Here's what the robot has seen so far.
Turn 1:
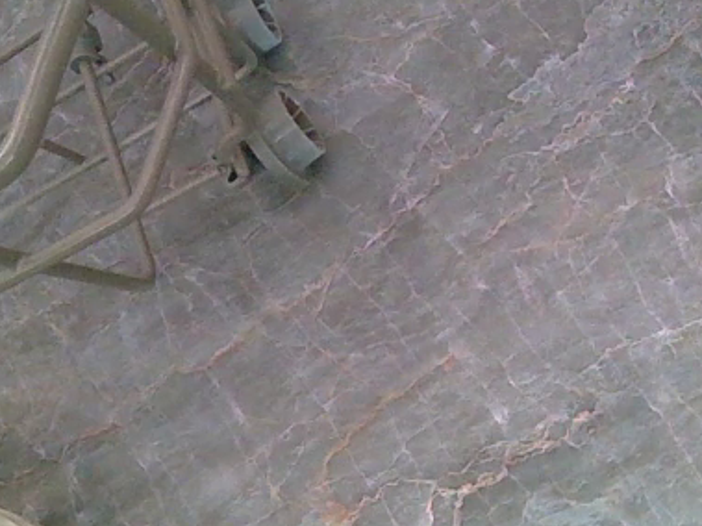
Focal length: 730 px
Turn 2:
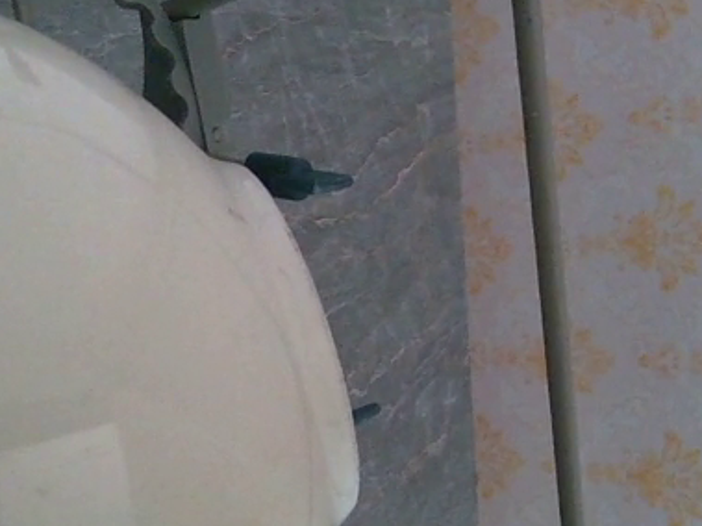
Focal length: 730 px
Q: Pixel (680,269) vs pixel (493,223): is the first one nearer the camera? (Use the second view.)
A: Yep.
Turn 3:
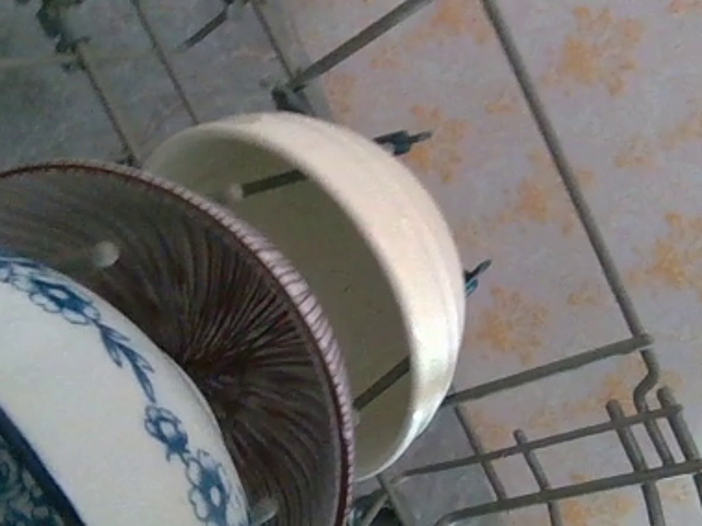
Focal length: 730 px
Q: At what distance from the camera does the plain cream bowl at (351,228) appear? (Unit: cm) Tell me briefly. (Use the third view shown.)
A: The camera is separated from the plain cream bowl at (351,228) by 19.4 cm.
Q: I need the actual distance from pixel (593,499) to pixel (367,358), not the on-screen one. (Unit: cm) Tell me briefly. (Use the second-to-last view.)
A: Measured in 3D, the distance from pixel (593,499) to pixel (367,358) is 20.8 cm.
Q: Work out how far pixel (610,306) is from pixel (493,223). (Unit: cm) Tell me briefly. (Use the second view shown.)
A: distance from pixel (610,306) to pixel (493,223) is roughly 9.2 cm
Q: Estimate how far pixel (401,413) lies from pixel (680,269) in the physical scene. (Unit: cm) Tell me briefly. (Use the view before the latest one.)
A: The distance separating pixel (680,269) and pixel (401,413) is roughly 18.3 cm.
